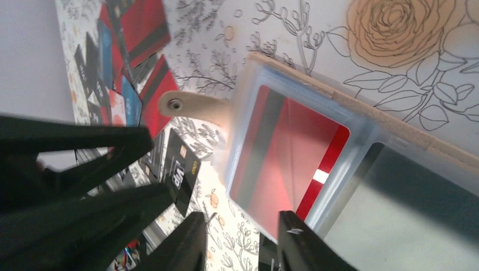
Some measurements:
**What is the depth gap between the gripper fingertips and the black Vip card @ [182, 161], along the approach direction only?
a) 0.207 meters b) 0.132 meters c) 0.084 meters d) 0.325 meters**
b

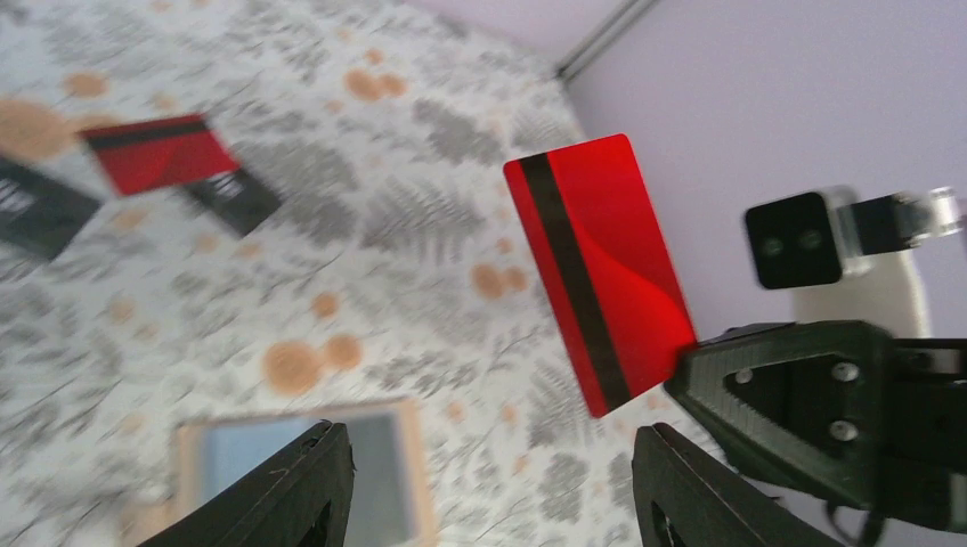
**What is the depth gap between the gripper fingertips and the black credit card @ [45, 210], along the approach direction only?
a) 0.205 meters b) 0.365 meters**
a

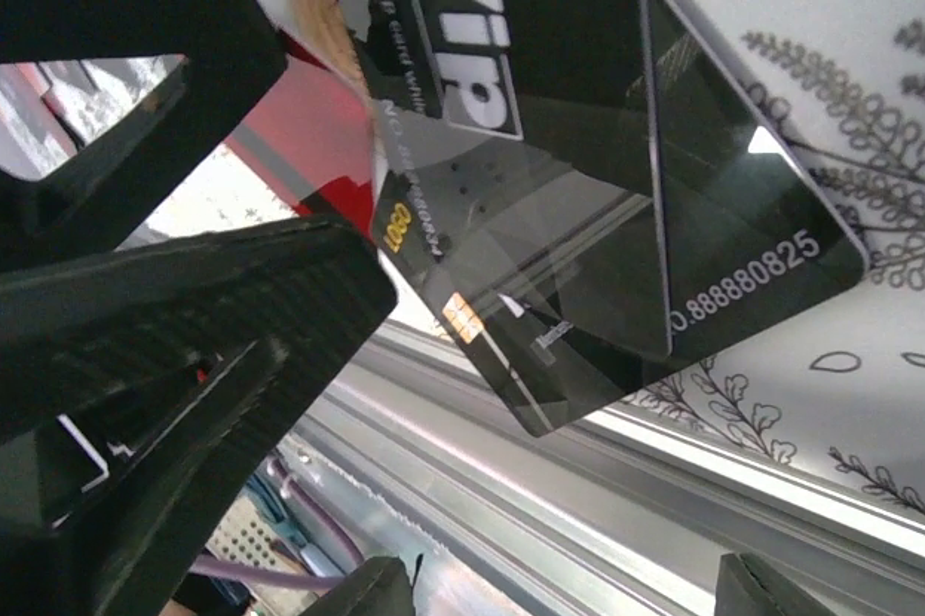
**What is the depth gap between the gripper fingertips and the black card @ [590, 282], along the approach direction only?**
0.012 meters

